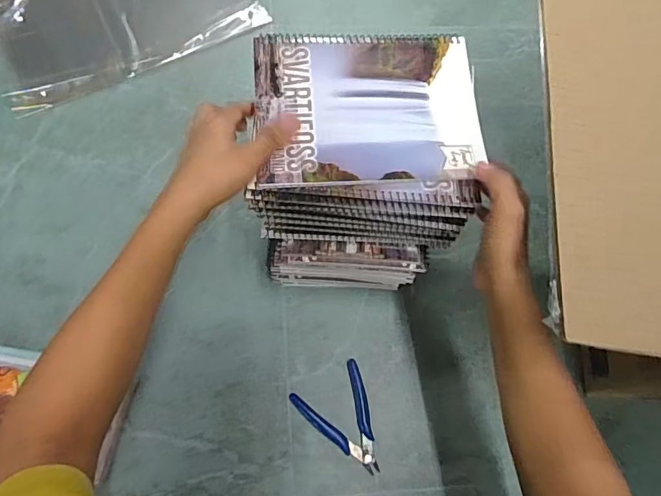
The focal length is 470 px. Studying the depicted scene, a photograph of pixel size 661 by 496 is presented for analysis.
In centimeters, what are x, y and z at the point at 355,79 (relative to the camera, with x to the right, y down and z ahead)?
(2.3, -15.3, 42.4)

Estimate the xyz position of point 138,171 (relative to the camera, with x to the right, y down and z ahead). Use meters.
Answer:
(-0.265, -0.107, 0.647)

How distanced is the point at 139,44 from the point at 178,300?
1.370 ft

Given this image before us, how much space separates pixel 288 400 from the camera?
0.56m

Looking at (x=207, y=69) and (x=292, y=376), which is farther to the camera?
(x=207, y=69)

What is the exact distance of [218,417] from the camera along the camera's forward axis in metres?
0.55

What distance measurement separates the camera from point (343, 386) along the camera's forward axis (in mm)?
572

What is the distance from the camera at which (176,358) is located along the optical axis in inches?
22.30

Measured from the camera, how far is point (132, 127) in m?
0.67

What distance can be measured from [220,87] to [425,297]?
0.43m

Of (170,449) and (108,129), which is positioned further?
(108,129)

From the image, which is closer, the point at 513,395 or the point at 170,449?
the point at 513,395

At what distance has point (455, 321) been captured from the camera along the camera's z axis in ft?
1.98

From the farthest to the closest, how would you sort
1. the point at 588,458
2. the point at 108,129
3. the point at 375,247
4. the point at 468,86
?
the point at 108,129 → the point at 375,247 → the point at 468,86 → the point at 588,458

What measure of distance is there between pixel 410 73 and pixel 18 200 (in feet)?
1.79

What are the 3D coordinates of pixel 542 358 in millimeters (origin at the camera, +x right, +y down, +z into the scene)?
(165, 86, 363)

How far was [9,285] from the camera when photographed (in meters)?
0.59

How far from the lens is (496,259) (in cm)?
37.5

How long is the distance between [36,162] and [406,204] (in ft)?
1.77

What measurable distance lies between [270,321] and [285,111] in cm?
27.7

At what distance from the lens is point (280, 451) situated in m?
0.55

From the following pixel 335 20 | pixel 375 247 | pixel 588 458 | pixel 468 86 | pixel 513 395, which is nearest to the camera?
pixel 588 458
